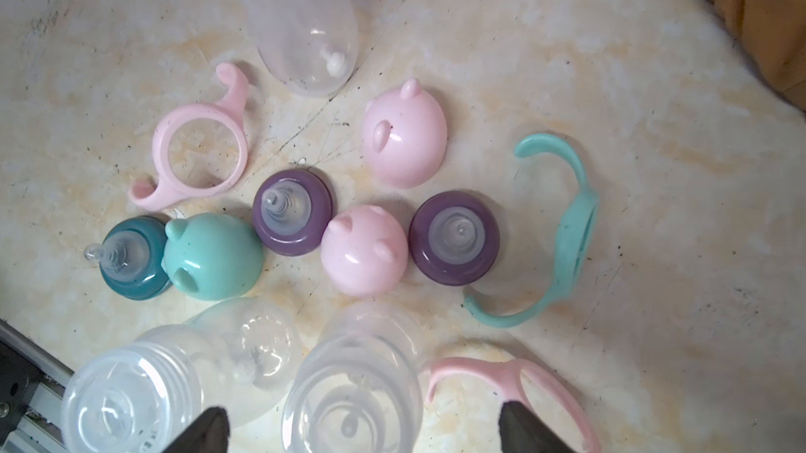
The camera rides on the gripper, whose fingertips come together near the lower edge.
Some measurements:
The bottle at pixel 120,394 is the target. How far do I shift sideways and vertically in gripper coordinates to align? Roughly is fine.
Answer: 99 mm left; 22 mm down.
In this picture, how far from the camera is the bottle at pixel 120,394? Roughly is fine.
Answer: 134 mm.
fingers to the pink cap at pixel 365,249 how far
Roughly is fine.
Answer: 135 mm.
